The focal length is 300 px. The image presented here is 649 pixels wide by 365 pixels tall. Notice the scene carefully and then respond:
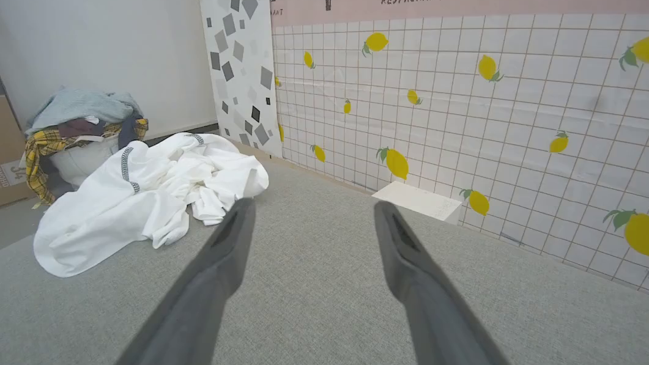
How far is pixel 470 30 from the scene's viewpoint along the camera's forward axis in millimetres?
719

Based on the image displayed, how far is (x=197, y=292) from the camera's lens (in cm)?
7.3

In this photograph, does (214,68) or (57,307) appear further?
(214,68)

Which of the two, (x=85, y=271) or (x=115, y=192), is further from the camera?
(x=115, y=192)

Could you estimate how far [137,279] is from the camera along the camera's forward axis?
0.300 meters

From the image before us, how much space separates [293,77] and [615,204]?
3.253 feet

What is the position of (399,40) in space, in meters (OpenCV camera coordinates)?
(0.205, -0.392, 0.838)

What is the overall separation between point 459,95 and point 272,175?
0.544 metres

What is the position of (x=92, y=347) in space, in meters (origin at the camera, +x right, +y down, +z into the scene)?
(-0.196, 0.140, 0.234)

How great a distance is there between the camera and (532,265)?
0.324 m

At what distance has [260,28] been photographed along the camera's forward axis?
1157 millimetres

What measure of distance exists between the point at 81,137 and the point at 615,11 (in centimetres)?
160.6

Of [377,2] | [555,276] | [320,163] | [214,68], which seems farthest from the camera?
[214,68]

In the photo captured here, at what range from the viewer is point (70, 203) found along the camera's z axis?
0.357 metres

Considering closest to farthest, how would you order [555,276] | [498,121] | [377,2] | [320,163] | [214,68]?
[555,276]
[498,121]
[377,2]
[320,163]
[214,68]

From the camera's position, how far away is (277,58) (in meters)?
1.162

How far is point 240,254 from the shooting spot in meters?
0.091

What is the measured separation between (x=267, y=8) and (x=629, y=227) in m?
1.227

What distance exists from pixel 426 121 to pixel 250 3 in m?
0.838

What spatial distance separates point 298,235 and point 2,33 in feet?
5.524

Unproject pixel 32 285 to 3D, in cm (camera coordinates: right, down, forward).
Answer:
(-32.9, 11.6, 30.4)

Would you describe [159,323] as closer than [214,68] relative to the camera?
Yes

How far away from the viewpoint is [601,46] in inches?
22.95
